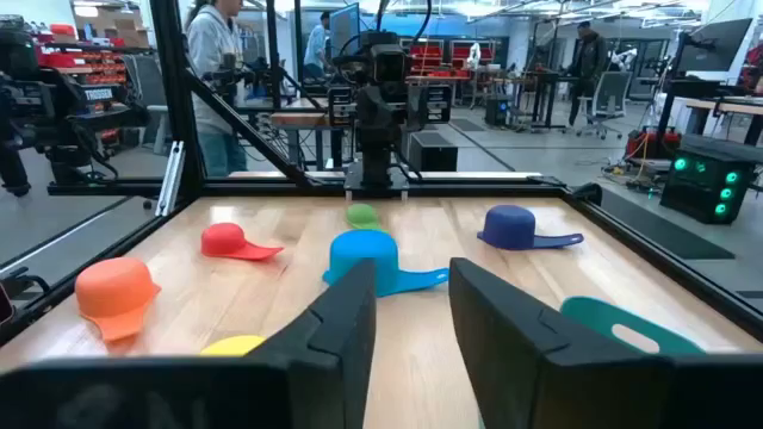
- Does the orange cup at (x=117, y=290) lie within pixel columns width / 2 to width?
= no
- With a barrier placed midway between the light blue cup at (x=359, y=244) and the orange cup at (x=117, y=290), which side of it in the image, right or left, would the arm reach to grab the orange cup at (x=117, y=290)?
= left
